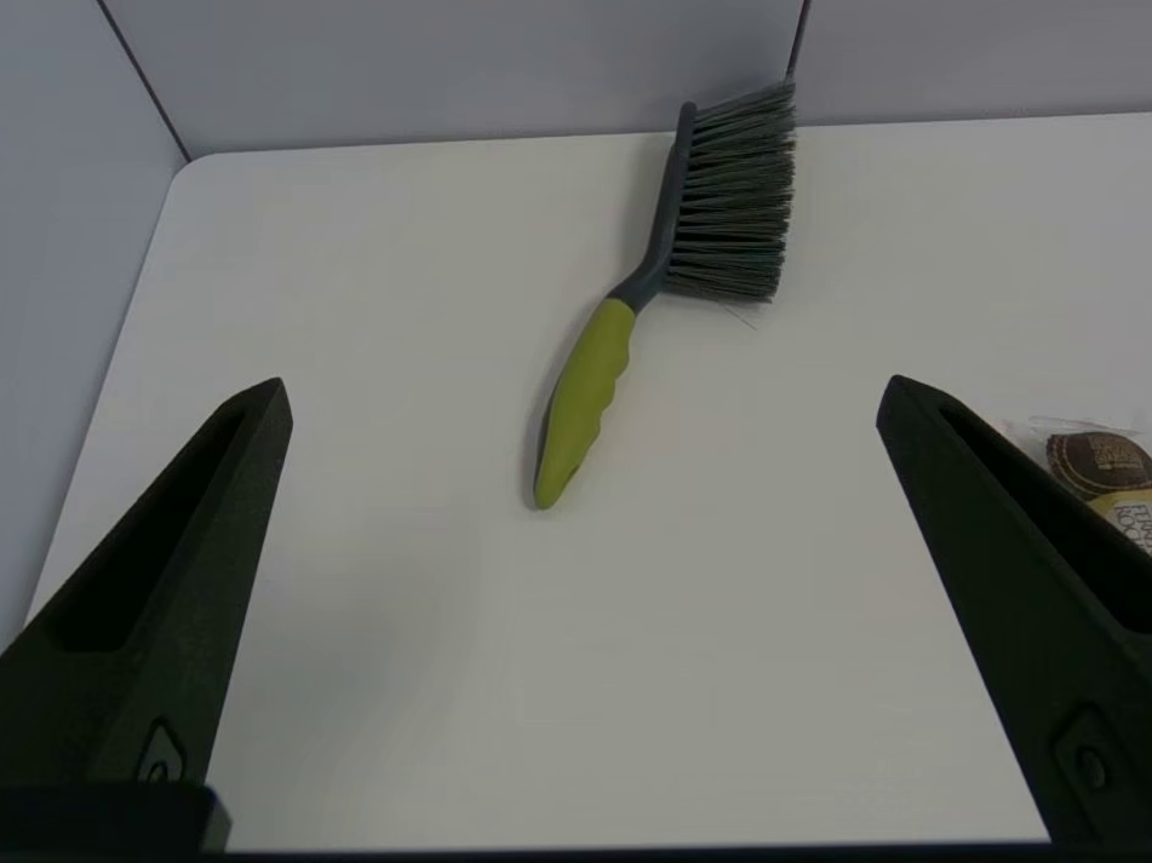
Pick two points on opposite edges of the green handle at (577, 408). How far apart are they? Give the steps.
Real size ≈ 11.6 cm
Opposite edges: (538, 505), (621, 301)
Apparent size = √((621 − 538)² + (505 − 301)²) = 220 px
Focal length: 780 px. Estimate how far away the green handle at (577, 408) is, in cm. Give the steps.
Depth = focal length × real size / apparent size = 780 × 11.6 / 220 = 41.1 cm
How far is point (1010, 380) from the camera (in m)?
0.411
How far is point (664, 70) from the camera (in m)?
0.490
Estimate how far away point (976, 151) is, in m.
0.496
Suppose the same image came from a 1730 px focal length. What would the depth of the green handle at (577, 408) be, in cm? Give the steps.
Depth = focal length × real size / apparent size = 1730 × 11.6 / 220 = 91.2 cm
